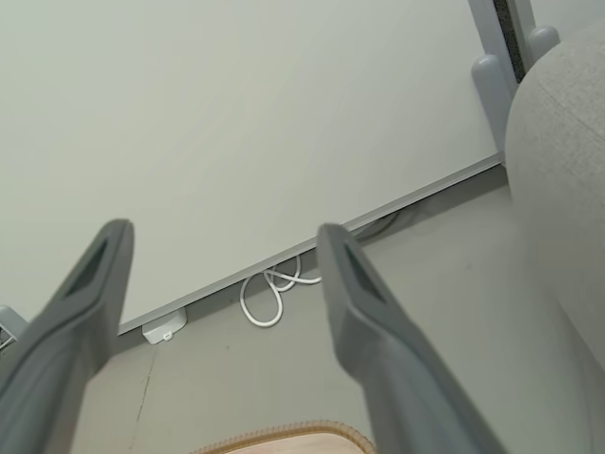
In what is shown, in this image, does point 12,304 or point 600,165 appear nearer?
point 600,165

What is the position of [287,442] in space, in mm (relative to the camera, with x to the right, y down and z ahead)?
(-18, 224, 494)

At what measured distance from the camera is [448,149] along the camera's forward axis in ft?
2.563

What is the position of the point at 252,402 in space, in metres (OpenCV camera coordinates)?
(-0.082, 0.276, 0.736)

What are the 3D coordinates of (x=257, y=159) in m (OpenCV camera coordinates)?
(-0.074, -0.108, 0.746)

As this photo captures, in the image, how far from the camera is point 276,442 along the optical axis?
49.5cm

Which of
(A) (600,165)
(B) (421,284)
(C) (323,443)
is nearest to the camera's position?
(A) (600,165)

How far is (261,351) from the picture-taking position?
81.0 centimetres

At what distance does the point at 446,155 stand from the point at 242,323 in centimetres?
46.3

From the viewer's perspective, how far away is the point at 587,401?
1.806ft

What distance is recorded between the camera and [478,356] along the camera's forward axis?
2.117ft

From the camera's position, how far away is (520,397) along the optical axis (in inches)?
22.98

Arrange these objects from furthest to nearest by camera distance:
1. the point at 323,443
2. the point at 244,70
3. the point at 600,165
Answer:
the point at 244,70 → the point at 323,443 → the point at 600,165

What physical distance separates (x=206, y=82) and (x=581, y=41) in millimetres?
450

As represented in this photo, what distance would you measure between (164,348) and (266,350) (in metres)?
0.255

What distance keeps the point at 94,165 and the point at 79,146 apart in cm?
3.9

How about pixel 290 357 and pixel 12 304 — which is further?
pixel 12 304

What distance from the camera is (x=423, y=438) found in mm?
65

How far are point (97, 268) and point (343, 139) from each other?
2.233 ft

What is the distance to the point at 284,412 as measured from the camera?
27.53 inches

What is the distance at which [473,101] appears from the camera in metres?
0.740

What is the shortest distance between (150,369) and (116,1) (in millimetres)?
670
